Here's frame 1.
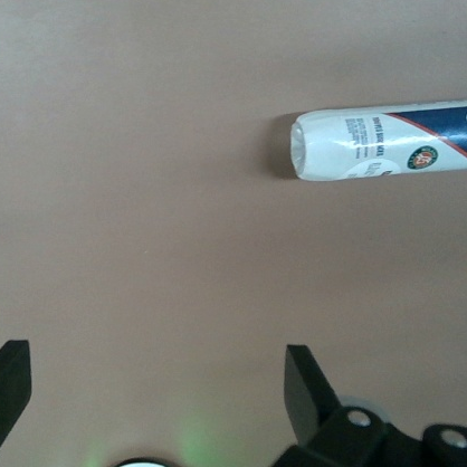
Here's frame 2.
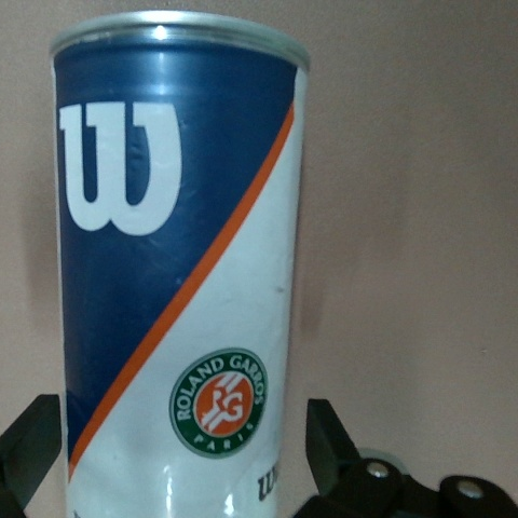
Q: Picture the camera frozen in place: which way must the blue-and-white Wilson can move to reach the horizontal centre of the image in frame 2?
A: Right.
